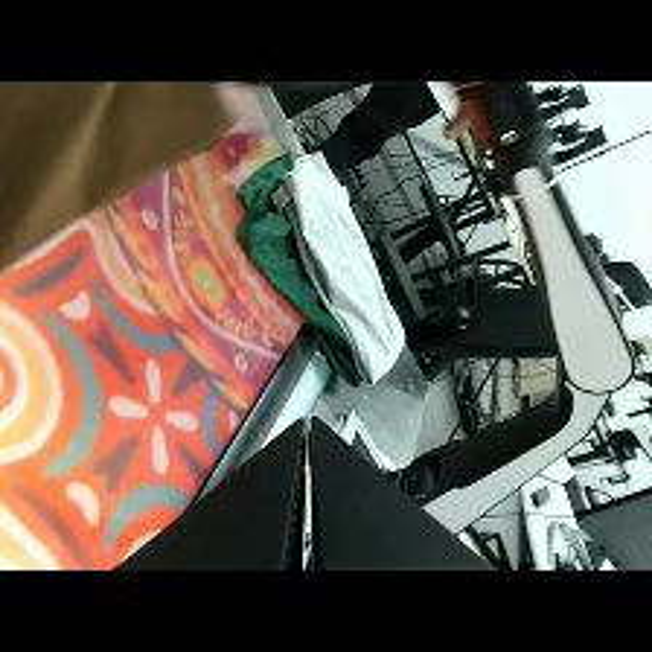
In camera coordinates, the surface at (85, 400) has a depth of 59 centimeters.
For the surface at (406, 484) versus the surface at (62, 289), closer to the camera is the surface at (62, 289).
The range from the camera to the surface at (85, 522) is 55 centimeters.
Seen from the camera, the surface at (114, 231) lies at a depth of 69 centimeters.
